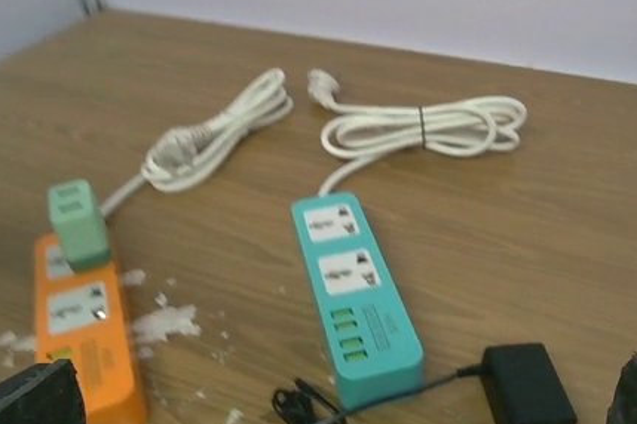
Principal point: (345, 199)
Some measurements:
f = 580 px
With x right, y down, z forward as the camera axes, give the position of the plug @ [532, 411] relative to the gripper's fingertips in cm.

(9.3, 7.3, 19.3)

